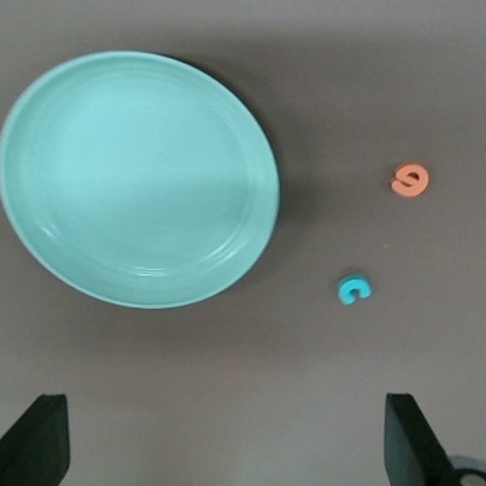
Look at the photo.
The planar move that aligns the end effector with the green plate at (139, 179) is 82 mm to the left and 59 mm up.
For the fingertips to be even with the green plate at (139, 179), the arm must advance 243 mm.
